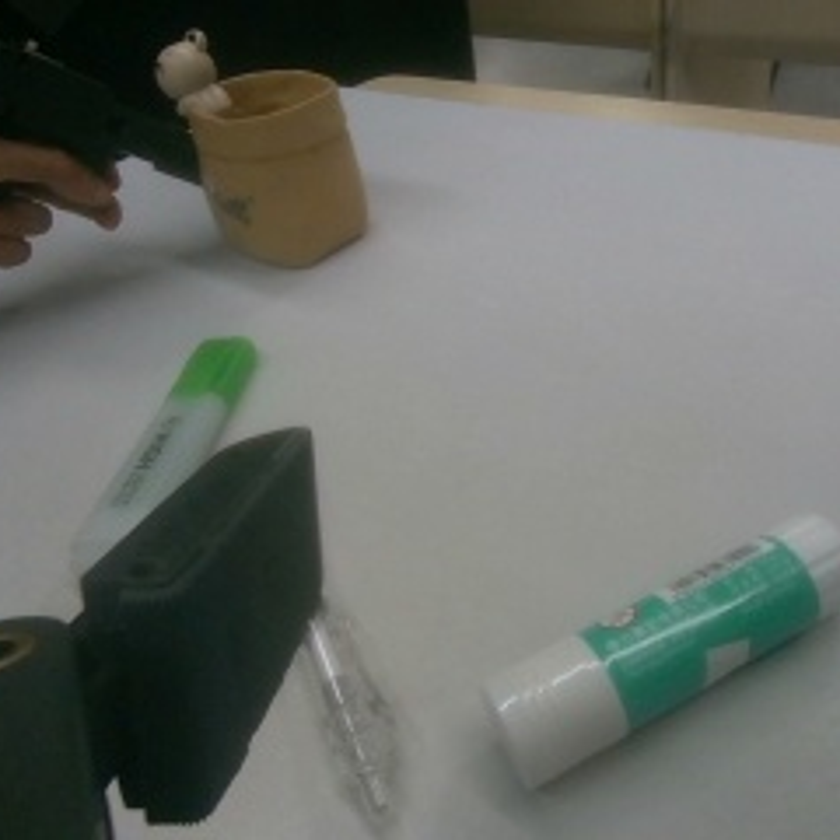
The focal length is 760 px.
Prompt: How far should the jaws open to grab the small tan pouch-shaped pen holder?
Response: 0.074 m or so.

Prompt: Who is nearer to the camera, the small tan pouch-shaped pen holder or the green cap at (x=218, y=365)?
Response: Pretty sure it's the green cap.

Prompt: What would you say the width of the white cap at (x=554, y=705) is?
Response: The white cap at (x=554, y=705): about 0.025 m.

